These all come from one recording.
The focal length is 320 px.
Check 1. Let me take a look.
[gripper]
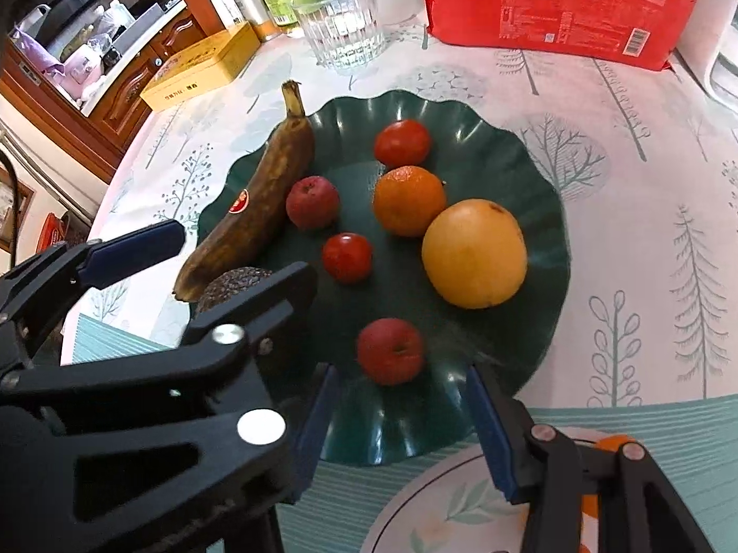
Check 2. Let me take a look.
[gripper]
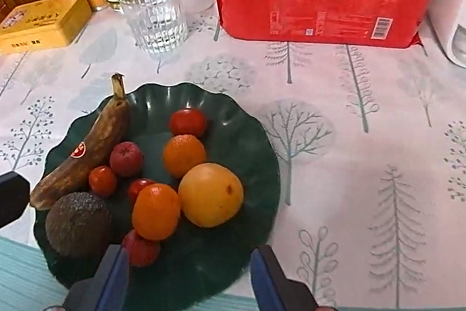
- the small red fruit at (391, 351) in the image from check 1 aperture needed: 0.03 metres
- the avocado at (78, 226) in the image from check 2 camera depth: 0.24 metres
